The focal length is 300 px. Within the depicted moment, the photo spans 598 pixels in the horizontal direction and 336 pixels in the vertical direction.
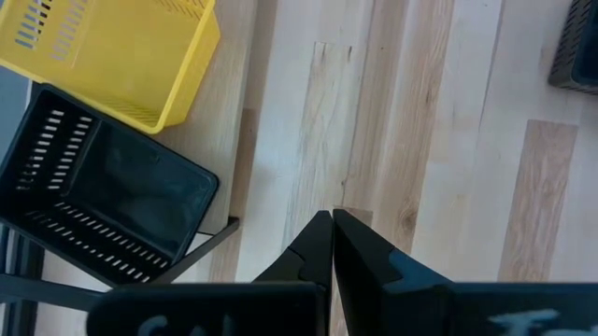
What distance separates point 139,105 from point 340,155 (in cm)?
20.0

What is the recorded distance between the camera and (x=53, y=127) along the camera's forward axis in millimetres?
245

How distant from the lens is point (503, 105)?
295 millimetres

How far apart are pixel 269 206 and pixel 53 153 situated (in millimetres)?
196

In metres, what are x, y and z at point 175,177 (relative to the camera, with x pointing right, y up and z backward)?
(-0.120, -0.006, -0.285)

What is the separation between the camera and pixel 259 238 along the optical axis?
323 millimetres

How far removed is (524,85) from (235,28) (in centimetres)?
28.3

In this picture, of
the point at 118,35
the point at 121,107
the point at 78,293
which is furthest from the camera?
the point at 118,35

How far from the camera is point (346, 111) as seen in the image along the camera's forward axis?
0.310 metres

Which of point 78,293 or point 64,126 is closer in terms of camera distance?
point 78,293

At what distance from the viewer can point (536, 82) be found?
29.2 centimetres

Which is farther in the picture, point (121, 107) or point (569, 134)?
point (569, 134)

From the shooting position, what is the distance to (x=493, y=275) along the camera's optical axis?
301 mm

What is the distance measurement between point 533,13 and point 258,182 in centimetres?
31.9

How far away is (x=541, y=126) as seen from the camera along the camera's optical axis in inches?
11.51

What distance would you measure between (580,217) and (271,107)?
32.4 centimetres

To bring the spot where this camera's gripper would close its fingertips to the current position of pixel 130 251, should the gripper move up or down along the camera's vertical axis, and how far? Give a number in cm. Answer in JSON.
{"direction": "down", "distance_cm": 5.1}

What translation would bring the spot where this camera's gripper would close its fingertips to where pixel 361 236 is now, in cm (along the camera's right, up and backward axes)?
(0.6, 0.1, 2.8)

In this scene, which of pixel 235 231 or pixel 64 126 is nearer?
pixel 64 126

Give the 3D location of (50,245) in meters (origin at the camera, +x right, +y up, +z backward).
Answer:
(-0.191, -0.057, -0.227)

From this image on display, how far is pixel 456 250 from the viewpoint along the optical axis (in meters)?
0.303

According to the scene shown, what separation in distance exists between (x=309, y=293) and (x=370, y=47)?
0.313 metres

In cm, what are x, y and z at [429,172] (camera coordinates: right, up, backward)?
(12.8, -0.1, -30.4)

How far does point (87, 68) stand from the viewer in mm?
283

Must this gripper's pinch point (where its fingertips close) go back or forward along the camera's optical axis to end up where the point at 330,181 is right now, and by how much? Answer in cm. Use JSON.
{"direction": "forward", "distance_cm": 20.4}

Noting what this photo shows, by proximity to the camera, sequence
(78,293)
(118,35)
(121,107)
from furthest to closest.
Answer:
(118,35) → (121,107) → (78,293)

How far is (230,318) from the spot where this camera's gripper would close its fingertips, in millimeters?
76
